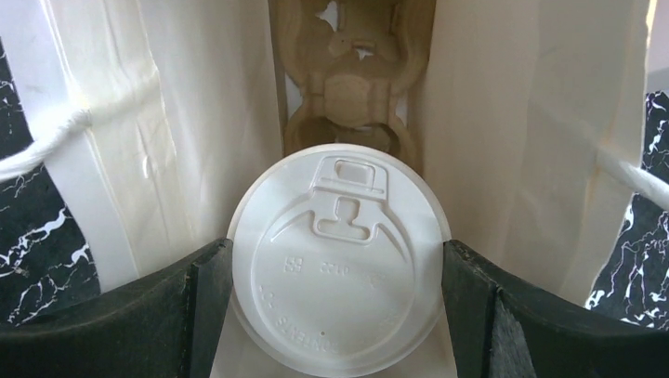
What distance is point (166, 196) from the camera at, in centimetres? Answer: Approximately 13.5 centimetres
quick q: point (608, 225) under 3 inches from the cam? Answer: No
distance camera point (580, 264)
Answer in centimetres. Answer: Approximately 11.2 centimetres
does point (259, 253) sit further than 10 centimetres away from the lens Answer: Yes
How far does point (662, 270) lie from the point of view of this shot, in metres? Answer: Approximately 0.453 metres
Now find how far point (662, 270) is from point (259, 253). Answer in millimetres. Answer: Approximately 525 millimetres
